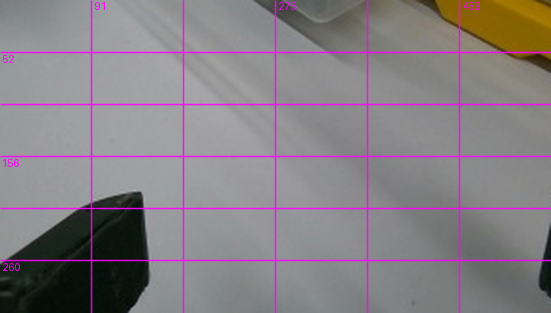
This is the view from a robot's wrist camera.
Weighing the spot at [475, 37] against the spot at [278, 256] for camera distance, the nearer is the spot at [278, 256].
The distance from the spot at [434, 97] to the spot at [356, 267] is 97 millimeters.
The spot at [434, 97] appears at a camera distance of 194 millimeters.
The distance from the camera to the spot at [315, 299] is 141 millimeters.
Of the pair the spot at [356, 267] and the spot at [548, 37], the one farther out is the spot at [548, 37].
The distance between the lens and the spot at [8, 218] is 172 millimeters.
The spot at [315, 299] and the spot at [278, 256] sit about 21 millimeters from each other.
